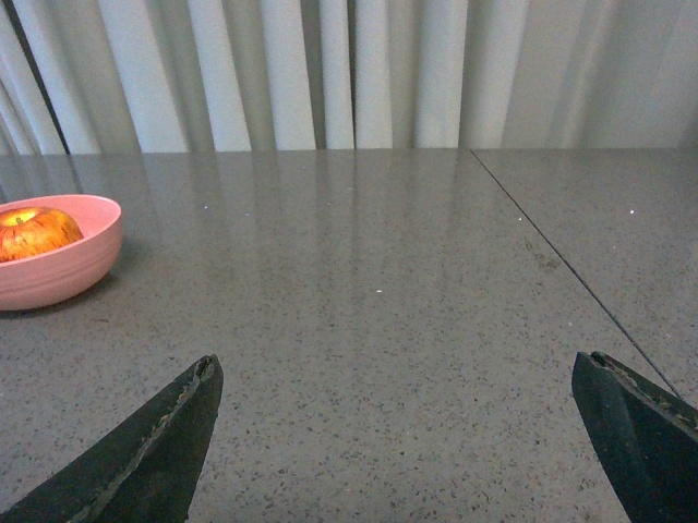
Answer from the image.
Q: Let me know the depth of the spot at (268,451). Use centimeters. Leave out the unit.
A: 22.3
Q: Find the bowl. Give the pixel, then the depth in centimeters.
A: (55,256), 29.2 cm
